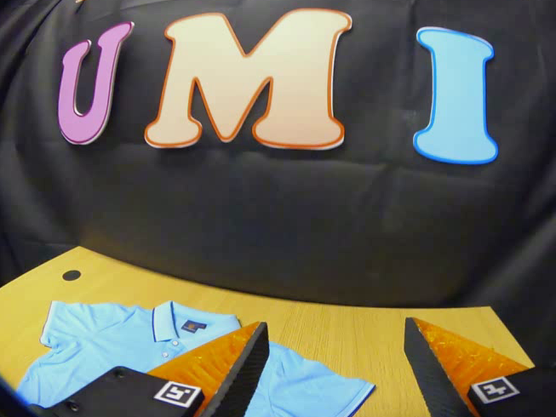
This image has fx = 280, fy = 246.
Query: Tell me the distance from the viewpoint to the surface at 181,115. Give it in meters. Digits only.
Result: 0.440
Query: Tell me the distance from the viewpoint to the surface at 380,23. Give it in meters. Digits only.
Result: 0.354
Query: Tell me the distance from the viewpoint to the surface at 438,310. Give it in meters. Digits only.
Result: 0.446
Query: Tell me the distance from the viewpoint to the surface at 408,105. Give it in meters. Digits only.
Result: 0.380
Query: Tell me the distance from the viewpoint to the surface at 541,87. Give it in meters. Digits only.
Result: 0.299
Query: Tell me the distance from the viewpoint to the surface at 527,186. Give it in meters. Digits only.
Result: 0.366
